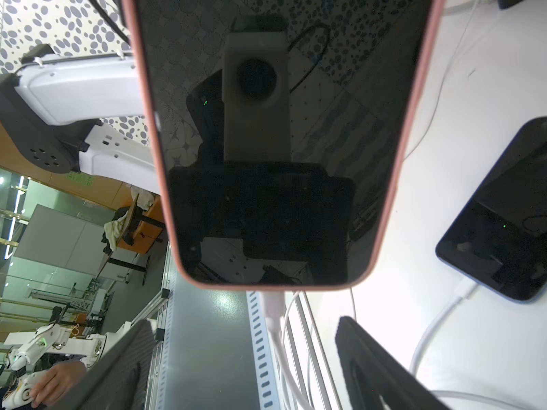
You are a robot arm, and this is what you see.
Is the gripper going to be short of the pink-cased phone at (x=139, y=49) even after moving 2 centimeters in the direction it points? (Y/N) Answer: N
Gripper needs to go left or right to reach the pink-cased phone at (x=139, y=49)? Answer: left
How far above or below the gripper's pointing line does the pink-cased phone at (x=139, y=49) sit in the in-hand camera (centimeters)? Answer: up 9.4 centimeters
